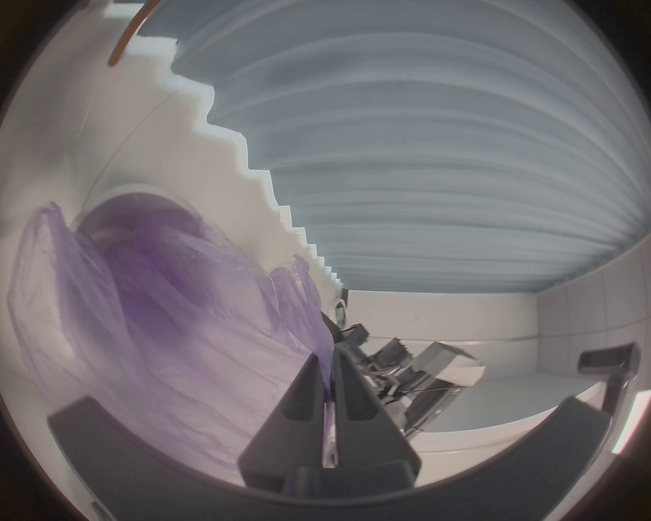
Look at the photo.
The depth at the point at (383, 156) is 18.0 inches.
The depth at the point at (331, 256) is 51.0 inches.
As far as I can tell, the point at (372, 281) is 68.0 inches from the camera.
